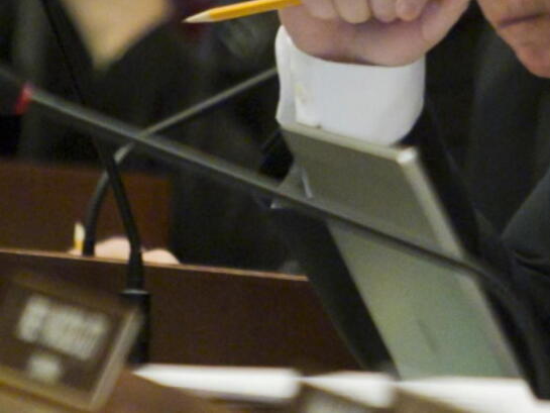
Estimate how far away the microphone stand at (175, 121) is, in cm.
702.4
